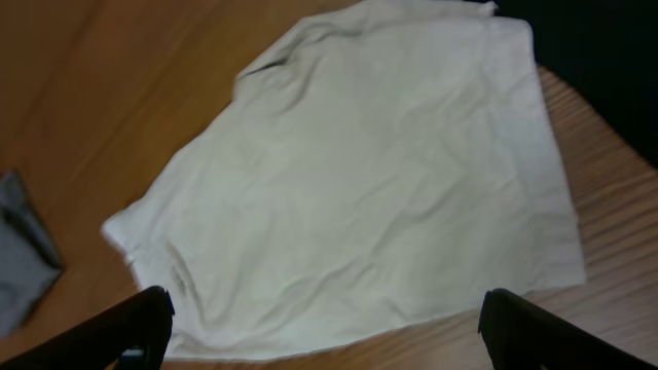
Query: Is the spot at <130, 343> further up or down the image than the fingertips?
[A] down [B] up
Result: [A] down
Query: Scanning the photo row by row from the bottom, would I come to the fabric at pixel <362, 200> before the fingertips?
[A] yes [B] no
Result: [B] no
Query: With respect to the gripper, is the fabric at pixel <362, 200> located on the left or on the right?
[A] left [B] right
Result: [B] right
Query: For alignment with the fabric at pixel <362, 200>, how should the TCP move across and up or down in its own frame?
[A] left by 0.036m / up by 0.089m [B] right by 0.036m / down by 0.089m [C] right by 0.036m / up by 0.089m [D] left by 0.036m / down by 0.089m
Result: [B] right by 0.036m / down by 0.089m
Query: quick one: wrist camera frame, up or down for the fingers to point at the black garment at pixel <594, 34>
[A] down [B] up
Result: [B] up
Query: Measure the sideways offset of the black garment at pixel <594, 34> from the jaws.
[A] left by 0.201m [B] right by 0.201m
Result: [B] right by 0.201m
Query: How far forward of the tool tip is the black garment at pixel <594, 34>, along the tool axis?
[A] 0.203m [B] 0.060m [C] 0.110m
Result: [A] 0.203m
